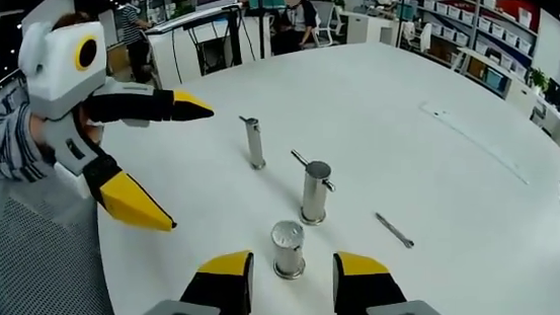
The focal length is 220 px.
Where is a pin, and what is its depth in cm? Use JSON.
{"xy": [289, 249], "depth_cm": 11.9}
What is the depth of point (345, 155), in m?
0.266
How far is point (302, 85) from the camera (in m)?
0.430
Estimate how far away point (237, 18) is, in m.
0.685
